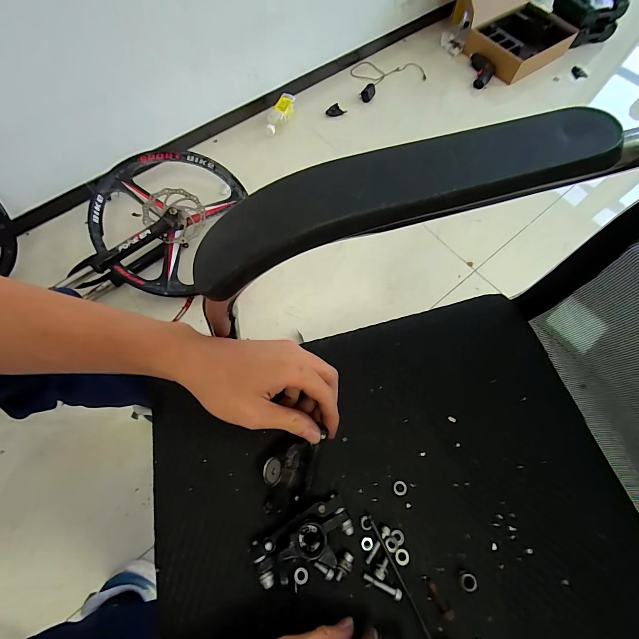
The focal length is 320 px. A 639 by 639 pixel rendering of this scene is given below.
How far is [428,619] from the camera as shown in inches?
10.53

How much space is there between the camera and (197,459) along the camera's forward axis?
30.2 cm

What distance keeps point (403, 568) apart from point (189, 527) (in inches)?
7.45

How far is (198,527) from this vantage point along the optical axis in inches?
11.03

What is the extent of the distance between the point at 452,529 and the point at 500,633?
0.259 ft

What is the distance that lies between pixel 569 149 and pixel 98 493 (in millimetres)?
943

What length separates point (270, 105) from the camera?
1.166 m

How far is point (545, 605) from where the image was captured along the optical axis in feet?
0.902

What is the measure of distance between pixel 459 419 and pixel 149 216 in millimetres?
875

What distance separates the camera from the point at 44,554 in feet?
2.048

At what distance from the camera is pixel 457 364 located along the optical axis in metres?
0.349

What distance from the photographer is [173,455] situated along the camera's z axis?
30.7 cm

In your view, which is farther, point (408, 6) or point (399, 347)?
point (408, 6)

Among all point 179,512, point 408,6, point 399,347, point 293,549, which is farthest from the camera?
point 408,6

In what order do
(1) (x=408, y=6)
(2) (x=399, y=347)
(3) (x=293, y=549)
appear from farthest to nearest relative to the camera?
(1) (x=408, y=6)
(2) (x=399, y=347)
(3) (x=293, y=549)

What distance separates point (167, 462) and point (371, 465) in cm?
19.6

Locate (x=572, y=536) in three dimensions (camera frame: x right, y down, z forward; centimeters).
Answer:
(23.4, 20.1, 29.6)

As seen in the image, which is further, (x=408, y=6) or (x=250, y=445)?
(x=408, y=6)

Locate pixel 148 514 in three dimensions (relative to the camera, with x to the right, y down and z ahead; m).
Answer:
(-0.361, 0.412, 0.677)

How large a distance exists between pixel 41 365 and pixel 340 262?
686 mm

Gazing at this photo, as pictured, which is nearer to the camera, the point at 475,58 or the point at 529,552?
the point at 529,552

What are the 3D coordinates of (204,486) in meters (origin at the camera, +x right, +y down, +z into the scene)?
(-0.105, 0.153, 0.293)

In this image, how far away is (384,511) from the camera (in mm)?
297
